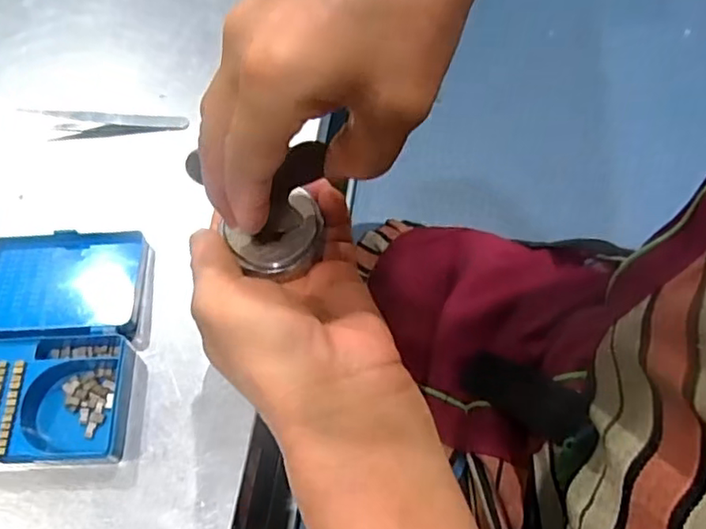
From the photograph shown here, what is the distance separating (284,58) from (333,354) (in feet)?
0.345

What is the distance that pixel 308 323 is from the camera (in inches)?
8.84

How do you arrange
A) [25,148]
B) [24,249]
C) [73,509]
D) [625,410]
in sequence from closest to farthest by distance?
[625,410] < [73,509] < [24,249] < [25,148]

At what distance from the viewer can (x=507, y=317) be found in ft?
1.607

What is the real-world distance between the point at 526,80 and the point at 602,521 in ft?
3.987

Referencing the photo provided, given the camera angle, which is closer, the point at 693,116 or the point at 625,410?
the point at 625,410

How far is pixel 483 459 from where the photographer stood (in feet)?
1.280

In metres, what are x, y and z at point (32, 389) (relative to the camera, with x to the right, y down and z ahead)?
(-0.178, 0.070, 0.320)

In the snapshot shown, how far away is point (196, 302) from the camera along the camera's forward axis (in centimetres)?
23.5

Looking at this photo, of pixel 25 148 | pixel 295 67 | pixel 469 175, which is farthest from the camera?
pixel 469 175

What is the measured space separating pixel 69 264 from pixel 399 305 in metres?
0.330

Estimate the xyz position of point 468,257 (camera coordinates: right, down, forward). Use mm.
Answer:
(107, -6, 568)

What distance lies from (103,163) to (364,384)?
11.90 inches

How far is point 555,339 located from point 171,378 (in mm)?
250

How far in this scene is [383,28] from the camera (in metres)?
0.183

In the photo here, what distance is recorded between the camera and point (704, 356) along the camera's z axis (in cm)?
21.9

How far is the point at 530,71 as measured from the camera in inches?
51.59

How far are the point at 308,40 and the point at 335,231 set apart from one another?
0.124 meters

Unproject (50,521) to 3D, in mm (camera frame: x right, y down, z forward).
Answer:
(-162, 138, 308)

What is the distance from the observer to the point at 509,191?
1.352 meters

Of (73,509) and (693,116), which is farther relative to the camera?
(693,116)

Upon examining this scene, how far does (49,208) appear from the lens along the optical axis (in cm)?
40.6

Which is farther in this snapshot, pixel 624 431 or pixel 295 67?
pixel 624 431
